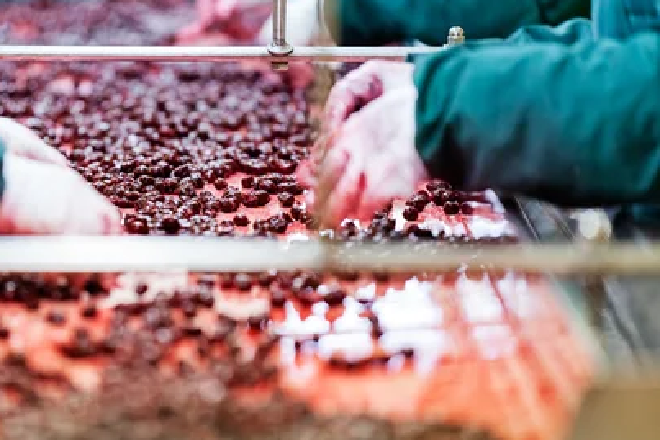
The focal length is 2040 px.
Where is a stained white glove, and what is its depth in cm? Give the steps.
Pixel: (370, 141)
Endpoints: (356, 218), (385, 61)
Size in pixels = √((385 - 356)² + (218 - 61)²) = 160 px
True size ≈ 15.6 cm
Depth = focal length × true size / size in pixels = 2040 × 15.6 / 160 = 198.9 cm
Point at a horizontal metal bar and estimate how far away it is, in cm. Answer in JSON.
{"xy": [136, 54], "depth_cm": 207.0}
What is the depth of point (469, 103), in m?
1.87
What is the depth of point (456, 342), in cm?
182.3
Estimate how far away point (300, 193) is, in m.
2.23
